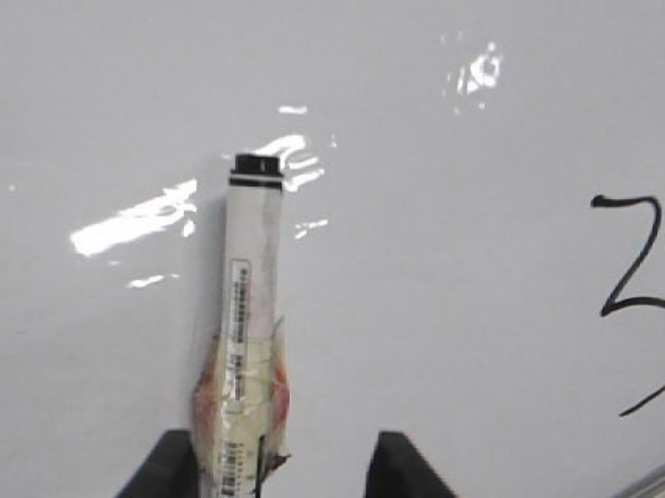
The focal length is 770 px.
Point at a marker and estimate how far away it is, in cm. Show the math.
Location: (245, 330)
Edge pixels: (223, 386), (272, 389)
Apparent size = sqrt((272 - 223)^2 + (389 - 386)^2) = 49 px
Actual size: about 1.4 cm
Depth = focal length * actual size / apparent size = 770 * 1.4 / 49 = 22.0 cm
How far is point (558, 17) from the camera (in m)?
0.254
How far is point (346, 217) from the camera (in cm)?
24.4
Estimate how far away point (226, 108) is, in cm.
22.7
